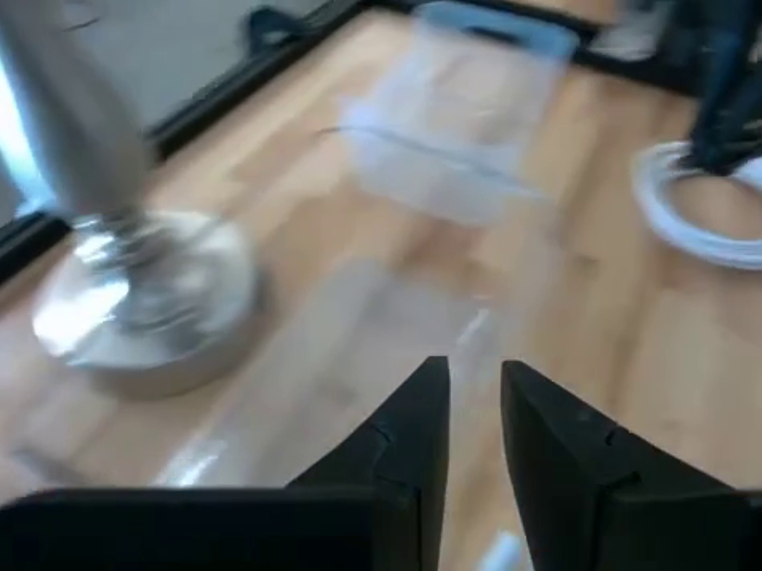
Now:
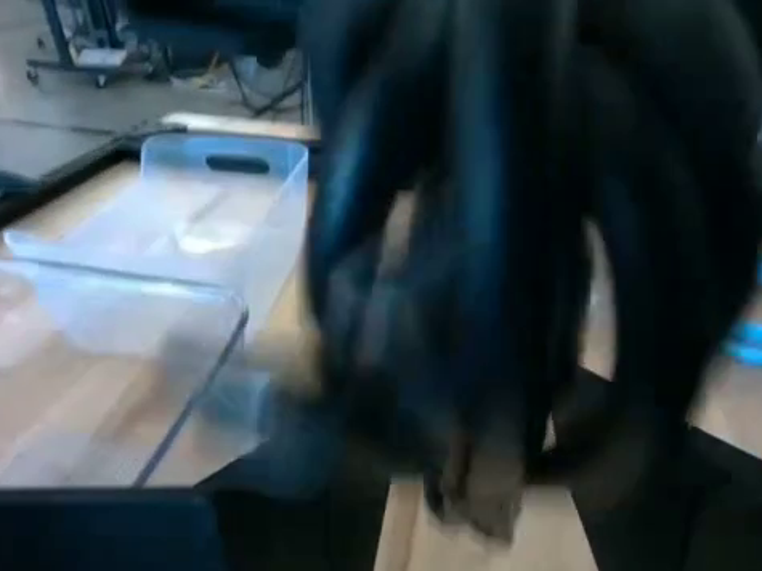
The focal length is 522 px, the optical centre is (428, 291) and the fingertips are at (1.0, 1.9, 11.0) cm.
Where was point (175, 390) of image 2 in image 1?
[443, 242]
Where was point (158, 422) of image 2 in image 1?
[439, 268]
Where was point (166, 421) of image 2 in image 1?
[447, 269]
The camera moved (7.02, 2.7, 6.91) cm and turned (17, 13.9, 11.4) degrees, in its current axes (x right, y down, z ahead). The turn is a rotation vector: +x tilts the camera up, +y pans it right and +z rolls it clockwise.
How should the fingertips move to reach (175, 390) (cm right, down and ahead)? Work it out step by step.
Same point in image 1: (443, 242)
Lens distortion: small
Corrected for the turn = (443, 242) rotated by (-17, -13.9, -11.4) degrees = (319, 410)
Shift in x = 319 − 175 = 144 px
Pixels from centre = 319 − 428 = -109 px
Depth = (focal length × move right − pixels from centre × move ahead) ÷ shift = (522 × 7.02 − (-109) × 6.91) ÷ 144 = (3664.44 − (-753.19)) ÷ 144 = 4417.63 ÷ 144 = 30.7 cm
Right of the camera = (x − centre x) × depth ÷ focal length = (175 − 428) × 30.7 ÷ 522 = -14.9 cm
Down from the camera = (y − centre y) × depth ÷ focal length = (390 − 291) × 30.7 ÷ 522 = 5.8 cm
Offset = (right, down, depth) − fingertips = (-14.9, 5.8, 30.7) − (1.0, 1.9, 11.0) = (-15.9, 3.9, 19.7) cm
Between the fingers? no
